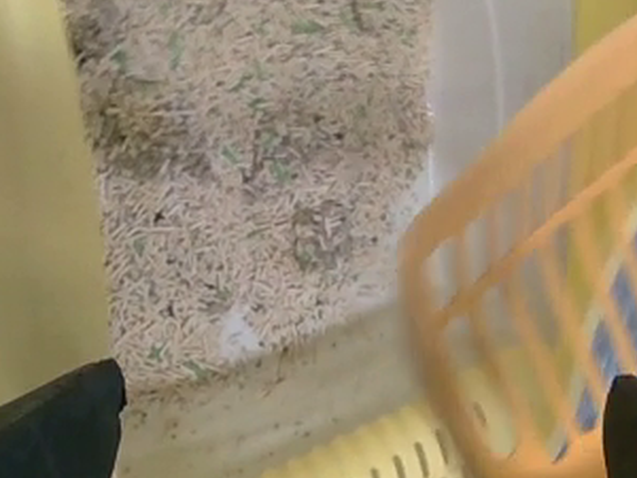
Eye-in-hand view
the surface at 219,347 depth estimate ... 36.9 centimetres.
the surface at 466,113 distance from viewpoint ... 40.5 centimetres.
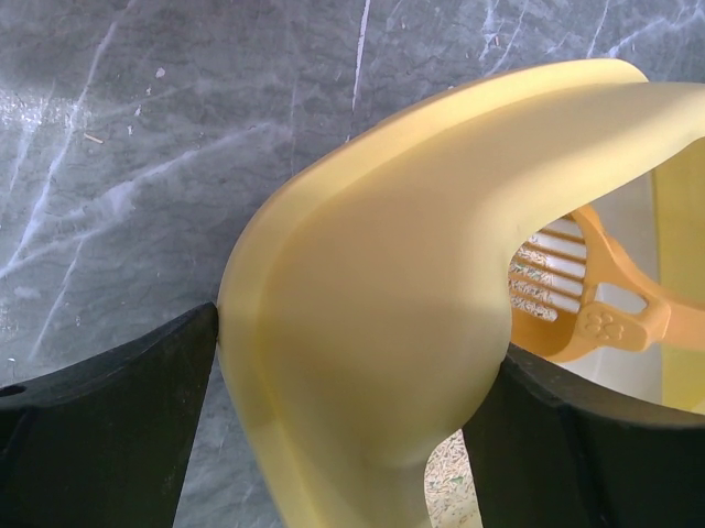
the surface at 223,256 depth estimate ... 22.4 centimetres.
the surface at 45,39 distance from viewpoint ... 17.3 centimetres.
